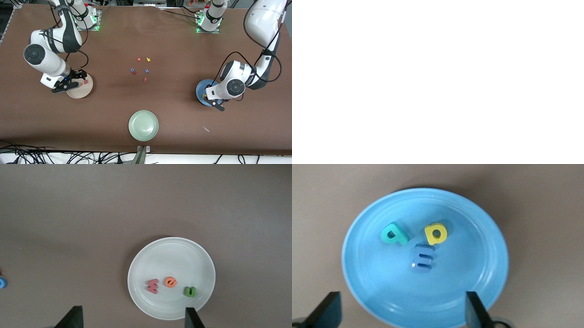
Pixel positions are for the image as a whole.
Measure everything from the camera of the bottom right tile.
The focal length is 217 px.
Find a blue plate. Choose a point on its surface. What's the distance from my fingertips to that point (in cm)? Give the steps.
Where the fingertips would meet: pixel (403, 296), depth ~ 16.4 cm
Blue plate: pixel (398, 293), depth ~ 29.0 cm
Ahead = object depth - fingertip depth = 29.0 - 16.4 = 12.6 cm
Right of the fingertips ~ -1.5 cm
Down from the fingertips ~ 4.4 cm
Straight-line distance = sqrt(ahead**2 + right**2 + down**2) = sqrt(12.6**2 + (-1.5)**2 + 4.4**2) = 13.4 cm
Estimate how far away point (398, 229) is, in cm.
25.6
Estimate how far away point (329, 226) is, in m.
0.27
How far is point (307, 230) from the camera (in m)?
0.28
